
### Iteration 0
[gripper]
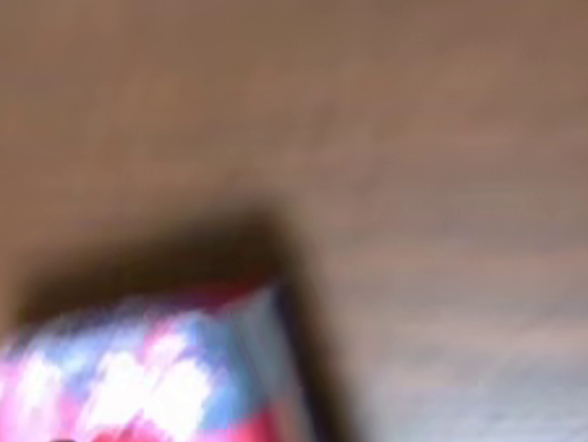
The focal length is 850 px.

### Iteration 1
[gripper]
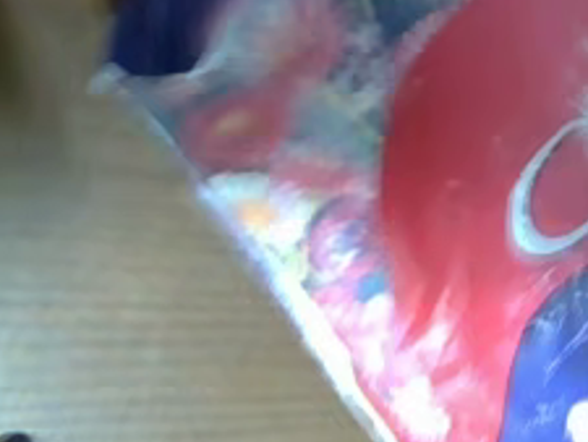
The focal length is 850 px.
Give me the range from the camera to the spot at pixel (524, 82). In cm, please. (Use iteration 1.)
The depth at the spot at pixel (524, 82) is 10.3 cm.

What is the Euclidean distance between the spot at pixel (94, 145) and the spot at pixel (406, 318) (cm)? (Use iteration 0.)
Going straight from the spot at pixel (94, 145) to the spot at pixel (406, 318) covers 14.2 cm.

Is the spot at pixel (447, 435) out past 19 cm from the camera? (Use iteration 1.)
No

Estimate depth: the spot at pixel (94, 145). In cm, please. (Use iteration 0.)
The depth of the spot at pixel (94, 145) is 34.7 cm.

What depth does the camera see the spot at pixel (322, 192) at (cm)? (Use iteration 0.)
The distance from the camera to the spot at pixel (322, 192) is 31.0 cm.

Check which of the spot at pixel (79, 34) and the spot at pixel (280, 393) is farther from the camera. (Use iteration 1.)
Of the two, the spot at pixel (79, 34) and the spot at pixel (280, 393), the farther is the spot at pixel (280, 393).

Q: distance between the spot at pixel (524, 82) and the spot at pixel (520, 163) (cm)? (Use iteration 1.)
As the crow flies, the spot at pixel (524, 82) to the spot at pixel (520, 163) is 1.0 cm.

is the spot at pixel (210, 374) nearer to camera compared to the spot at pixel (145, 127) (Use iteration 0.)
Yes

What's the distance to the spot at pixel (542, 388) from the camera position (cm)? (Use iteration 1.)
The range from the camera to the spot at pixel (542, 388) is 12.0 cm.

